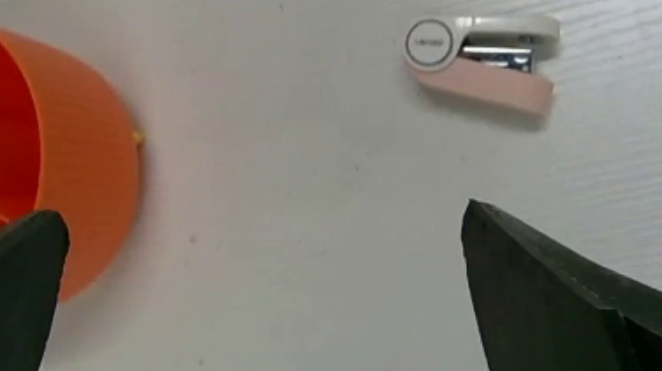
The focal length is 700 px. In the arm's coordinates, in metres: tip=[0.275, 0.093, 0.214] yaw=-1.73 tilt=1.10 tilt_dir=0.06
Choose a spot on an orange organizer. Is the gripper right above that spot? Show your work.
Orange organizer: pixel (11, 127)
Going straight down, the gripper lands at: (441, 240)
Error right in the picture ≈ -0.196 m
Error up in the picture ≈ 0.058 m
Picture right, in the arm's axes = (cos(yaw), sin(yaw)) = (cos(-1.73), sin(-1.73)) = (-0.159, -0.987)
Picture up, in the arm's axes = (-sin(yaw), cos(yaw)) = (0.987, -0.159)
Move = error right · picture right + error up · picture up = -0.196 · (-0.159, -0.987) + 0.058 · (0.987, -0.159) = (0.088, 0.184) m
Target = tip + move = (0.275, 0.093) + (0.088, 0.184) = (0.363, 0.277) m
Length of the move = √(0.088² + 0.184²) = 0.204 m
Lined up (within 0.02 m)? 0.204 ≥ 0.02, so no
